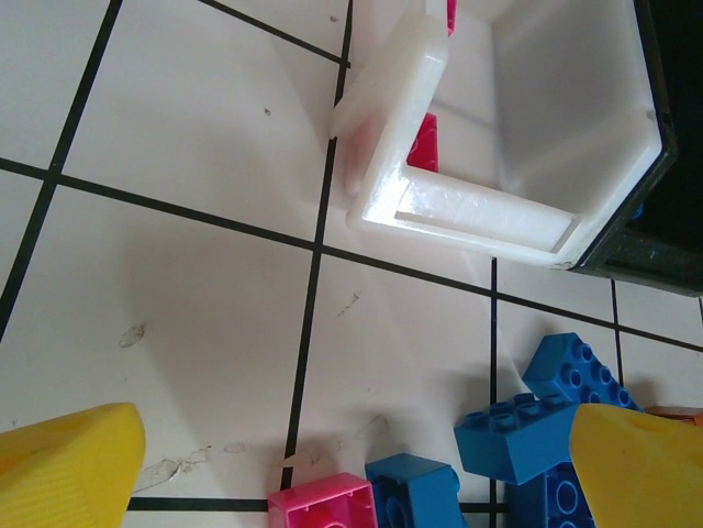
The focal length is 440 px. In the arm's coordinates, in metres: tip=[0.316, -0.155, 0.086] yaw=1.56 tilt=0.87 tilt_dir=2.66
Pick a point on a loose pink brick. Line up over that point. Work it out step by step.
Loose pink brick: pixel (325, 502)
Going straight down, the gripper lands at: (255, 413)
Error right in the picture ≈ 0.020 m
Error up in the picture ≈ -0.028 m
Picture right, in the arm's axes = (cos(yaw), sin(yaw)) = (cos(1.56), sin(1.56)) = (0.011, 1.000)
Picture up, in the arm's axes = (-sin(yaw), cos(yaw)) = (-1.000, 0.011)
Move = error right · picture right + error up · picture up = 0.020 · (0.011, 1.000) + (-0.028) · (-1.000, 0.011) = (0.028, 0.020) m
Target = tip + move = (0.316, -0.155) + (0.028, 0.020) = (0.344, -0.135) m
Distance to move = √(0.028² + 0.020²) = 0.034 m
Already lined up (within 0.02 m)? 0.034 ≥ 0.02, so no
